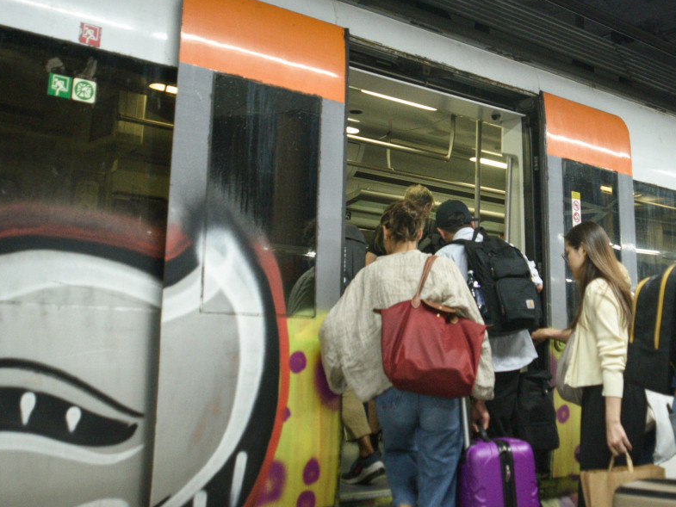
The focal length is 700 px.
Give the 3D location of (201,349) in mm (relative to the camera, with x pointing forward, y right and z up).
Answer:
(2596, -502, -357)

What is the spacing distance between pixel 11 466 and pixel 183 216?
1013 millimetres

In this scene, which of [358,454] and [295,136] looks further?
[358,454]

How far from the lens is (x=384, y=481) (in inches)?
149

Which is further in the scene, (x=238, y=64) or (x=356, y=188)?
(x=356, y=188)

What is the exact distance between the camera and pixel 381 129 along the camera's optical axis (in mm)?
6119

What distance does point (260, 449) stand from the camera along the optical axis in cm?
270

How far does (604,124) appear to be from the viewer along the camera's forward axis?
14.0ft

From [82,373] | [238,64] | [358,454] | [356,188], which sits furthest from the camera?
[356,188]

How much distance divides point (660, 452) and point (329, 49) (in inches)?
88.6

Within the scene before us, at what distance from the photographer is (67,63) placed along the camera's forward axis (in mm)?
2514

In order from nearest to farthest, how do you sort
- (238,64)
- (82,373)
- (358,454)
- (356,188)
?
(82,373) → (238,64) → (358,454) → (356,188)

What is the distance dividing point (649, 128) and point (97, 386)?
12.7ft

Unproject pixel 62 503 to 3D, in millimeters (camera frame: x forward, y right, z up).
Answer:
(2305, -898, -815)

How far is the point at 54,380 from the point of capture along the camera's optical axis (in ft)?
7.60

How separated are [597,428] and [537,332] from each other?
795 mm

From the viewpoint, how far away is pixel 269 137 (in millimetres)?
2915

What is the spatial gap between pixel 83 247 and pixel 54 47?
28.3 inches

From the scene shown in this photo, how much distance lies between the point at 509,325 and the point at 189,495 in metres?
1.67

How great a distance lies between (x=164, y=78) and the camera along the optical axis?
2.72 meters

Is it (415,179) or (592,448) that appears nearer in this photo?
(592,448)

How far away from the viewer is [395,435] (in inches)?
109

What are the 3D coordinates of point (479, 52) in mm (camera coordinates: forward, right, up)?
(3796, 774, 1103)
